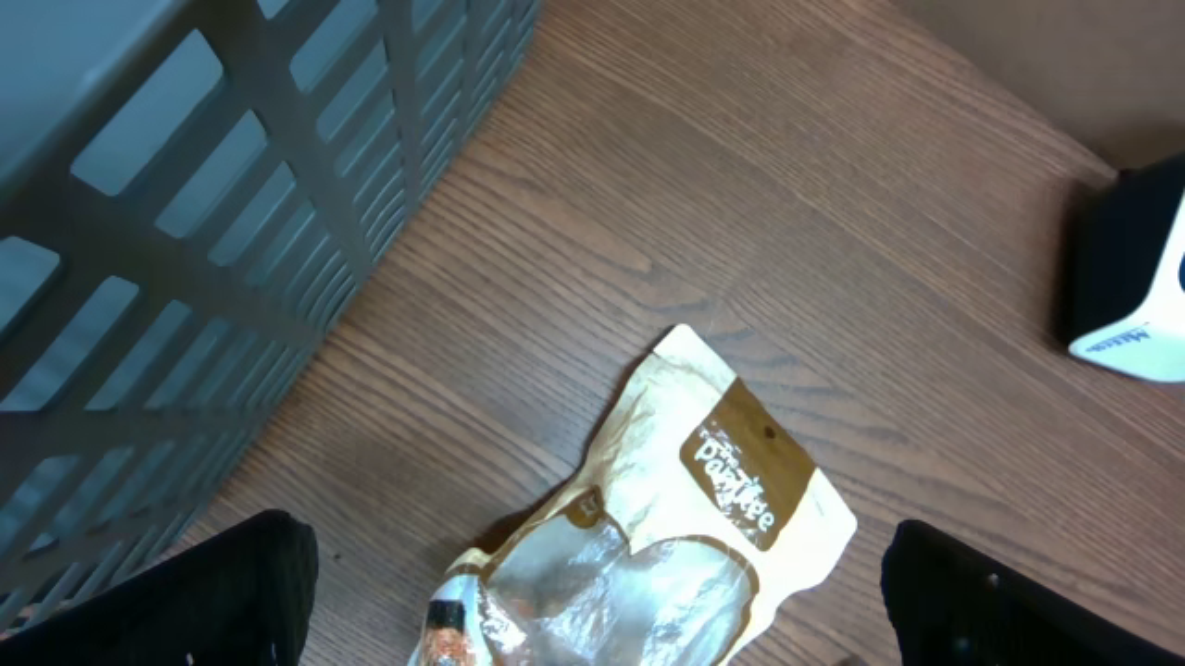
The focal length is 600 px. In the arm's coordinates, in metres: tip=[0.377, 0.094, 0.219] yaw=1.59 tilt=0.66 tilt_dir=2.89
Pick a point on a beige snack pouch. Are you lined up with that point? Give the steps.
Beige snack pouch: at (697, 524)
Where the gripper would land if lowered straight down: (504, 472)
Error right in the picture ≈ 0.093 m
Error up in the picture ≈ -0.024 m
Picture right, in the arm's axes = (cos(yaw), sin(yaw)) = (cos(1.59), sin(1.59)) = (-0.019, 1.000)
Picture up, in the arm's axes = (-sin(yaw), cos(yaw)) = (-1.000, -0.019)
Move = error right × picture right + error up × picture up = 0.093 × (-0.019, 1.000) + (-0.024) × (-1.000, -0.019) = (0.022, 0.093) m
Goal = tip + move = (0.377, 0.094) + (0.022, 0.093) = (0.399, 0.187) m
Distance to move = √(0.022² + 0.093²) = 0.096 m
Lined up (within 0.02 m)? 0.096 ≥ 0.02, so no
